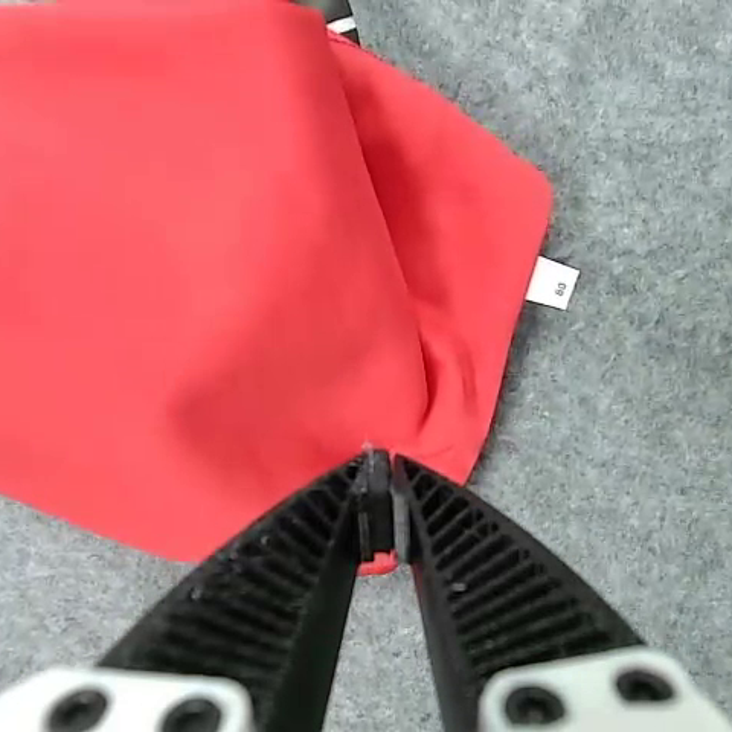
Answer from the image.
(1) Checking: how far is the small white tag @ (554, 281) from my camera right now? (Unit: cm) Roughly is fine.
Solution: Approx. 23 cm
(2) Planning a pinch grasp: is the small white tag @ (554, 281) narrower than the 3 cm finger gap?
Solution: Yes
